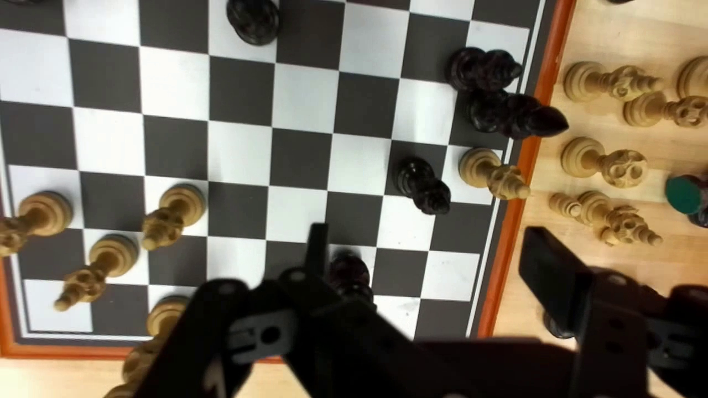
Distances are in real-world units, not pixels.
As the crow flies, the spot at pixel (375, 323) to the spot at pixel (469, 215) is 225 mm.
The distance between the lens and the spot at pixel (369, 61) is 259 mm.
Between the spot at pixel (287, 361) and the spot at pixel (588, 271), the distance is 96 mm.
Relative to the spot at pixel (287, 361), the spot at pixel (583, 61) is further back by 175 mm.
